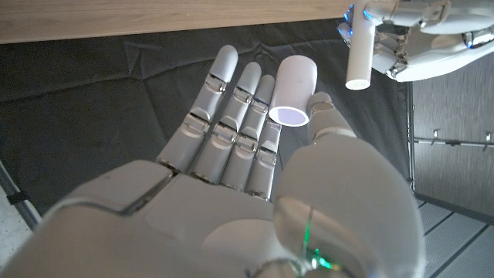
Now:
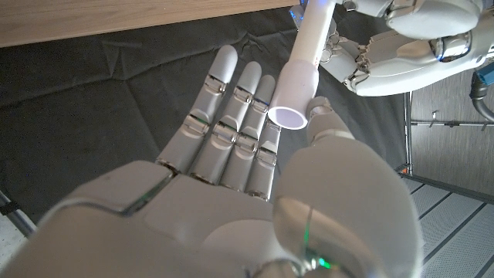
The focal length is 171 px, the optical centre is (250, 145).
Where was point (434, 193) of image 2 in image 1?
[436, 212]
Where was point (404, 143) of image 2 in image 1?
[407, 158]
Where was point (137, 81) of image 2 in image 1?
[154, 81]
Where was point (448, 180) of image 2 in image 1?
[450, 199]
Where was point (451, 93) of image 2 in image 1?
[451, 113]
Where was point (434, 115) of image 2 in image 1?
[435, 133]
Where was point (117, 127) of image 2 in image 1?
[131, 125]
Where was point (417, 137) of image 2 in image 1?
[418, 154]
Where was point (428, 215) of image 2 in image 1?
[430, 234]
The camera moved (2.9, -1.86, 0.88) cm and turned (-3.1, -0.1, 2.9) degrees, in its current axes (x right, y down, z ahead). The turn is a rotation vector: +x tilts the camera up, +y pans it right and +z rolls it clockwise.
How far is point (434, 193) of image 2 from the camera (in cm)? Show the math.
Same point in image 1: (436, 212)
Lens distortion: small, but non-square pixels can throw off triangulation
Depth ≈ 148.3 cm
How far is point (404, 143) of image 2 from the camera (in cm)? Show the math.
Same point in image 1: (407, 158)
Lens distortion: small
Without the rotation = (407, 158) rotated by (3.1, 0.1, -2.9) degrees = (408, 141)
Shift in x = 408 - 404 = 4 px, too small to triangulate
Depth ≈ 93.4 cm
